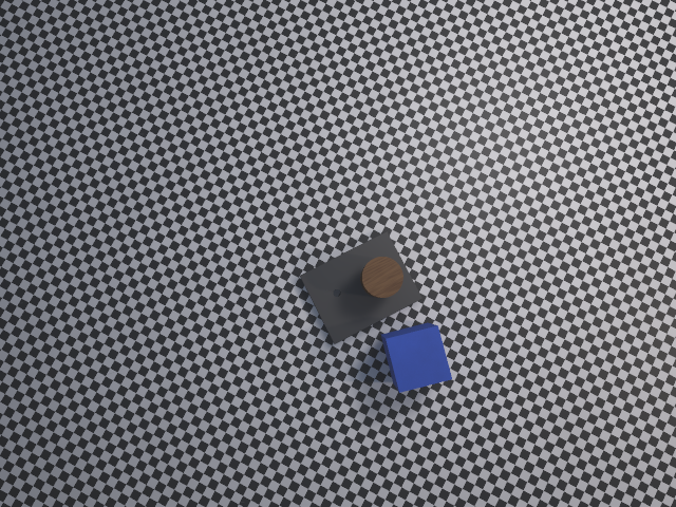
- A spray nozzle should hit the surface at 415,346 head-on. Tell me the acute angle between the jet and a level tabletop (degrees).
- 90°.
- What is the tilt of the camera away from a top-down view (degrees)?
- 6°.
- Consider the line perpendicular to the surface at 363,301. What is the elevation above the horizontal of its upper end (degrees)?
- 89°.
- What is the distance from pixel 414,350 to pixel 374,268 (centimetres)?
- 8 centimeters.
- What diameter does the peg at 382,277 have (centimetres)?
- 4 centimeters.
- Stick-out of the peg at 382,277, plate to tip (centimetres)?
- 3 centimeters.
